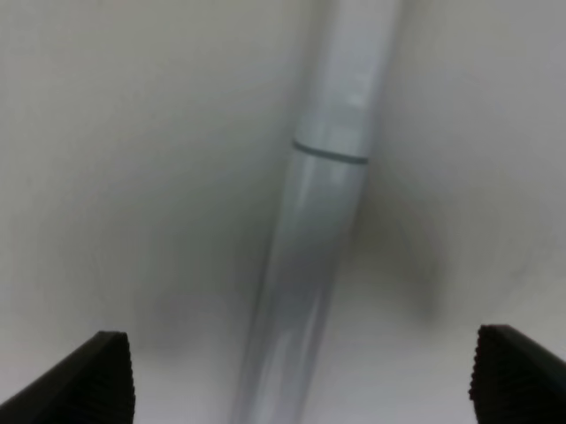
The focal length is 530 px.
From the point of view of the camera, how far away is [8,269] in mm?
127

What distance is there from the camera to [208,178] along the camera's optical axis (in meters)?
0.12

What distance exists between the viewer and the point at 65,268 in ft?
0.42

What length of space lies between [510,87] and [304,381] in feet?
0.27

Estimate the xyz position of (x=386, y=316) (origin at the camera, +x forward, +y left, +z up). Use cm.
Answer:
(13.5, -2.5, -2.5)

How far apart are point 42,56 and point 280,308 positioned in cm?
7.5

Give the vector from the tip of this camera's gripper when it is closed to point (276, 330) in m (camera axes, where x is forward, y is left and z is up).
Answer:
(0.003, 0.006, 0.003)

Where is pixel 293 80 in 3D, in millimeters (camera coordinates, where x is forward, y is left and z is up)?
(117, -1, 29)

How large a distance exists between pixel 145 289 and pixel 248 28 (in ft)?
0.21

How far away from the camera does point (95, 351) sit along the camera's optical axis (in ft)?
0.35

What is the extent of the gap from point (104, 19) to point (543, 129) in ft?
0.32

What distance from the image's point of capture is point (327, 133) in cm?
11.0

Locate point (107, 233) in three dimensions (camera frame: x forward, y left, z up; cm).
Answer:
(12.5, 4.2, -0.4)

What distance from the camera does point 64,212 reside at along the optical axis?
0.404 feet

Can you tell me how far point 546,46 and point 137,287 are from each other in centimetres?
10.8

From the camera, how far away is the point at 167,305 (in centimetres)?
13.2

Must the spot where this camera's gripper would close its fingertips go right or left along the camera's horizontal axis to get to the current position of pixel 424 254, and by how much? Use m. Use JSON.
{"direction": "right", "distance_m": 0.030}

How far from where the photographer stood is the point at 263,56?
4.52 inches

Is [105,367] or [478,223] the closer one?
[105,367]

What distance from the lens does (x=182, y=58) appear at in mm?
114

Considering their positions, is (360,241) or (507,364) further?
(360,241)

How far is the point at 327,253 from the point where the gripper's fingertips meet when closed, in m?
0.02

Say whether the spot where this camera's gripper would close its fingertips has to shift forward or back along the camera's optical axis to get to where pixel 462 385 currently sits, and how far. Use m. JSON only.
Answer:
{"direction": "forward", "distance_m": 0.019}

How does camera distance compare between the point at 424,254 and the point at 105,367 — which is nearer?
the point at 105,367

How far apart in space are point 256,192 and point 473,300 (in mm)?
61
